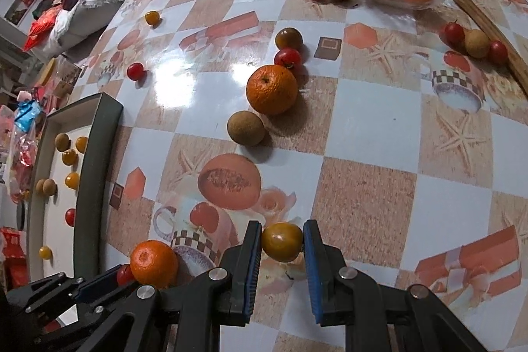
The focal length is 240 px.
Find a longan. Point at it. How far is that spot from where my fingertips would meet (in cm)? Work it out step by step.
Where the fingertips would meet: at (282, 234), depth ≈ 12.9 cm
Longan: at (246, 127), depth ≈ 15.7 cm
Forward = object depth - fingertip depth = 15.7 - 12.9 = 2.8 cm
Right of the fingertips ≈ -2.4 cm
Down from the fingertips ≈ -6.3 cm
Straight-line distance = sqrt(forward^2 + right^2 + down^2) = sqrt(2.8^2 + (-2.4)^2 + (-6.3)^2) = 7.3 cm
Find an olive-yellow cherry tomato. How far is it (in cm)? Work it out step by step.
Position in the image: (282, 242)
Edge pixels: (282, 221), (282, 262)
Size in the image = 262 - 221 = 41 px
Physical size ≈ 2.0 cm
Depth = focal length * physical size / size in the image = 240 * 2.0 / 41 = 11.7 cm
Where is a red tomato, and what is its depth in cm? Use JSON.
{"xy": [288, 57], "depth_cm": 16.5}
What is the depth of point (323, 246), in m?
0.09
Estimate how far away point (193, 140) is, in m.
0.19
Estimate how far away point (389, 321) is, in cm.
6.2
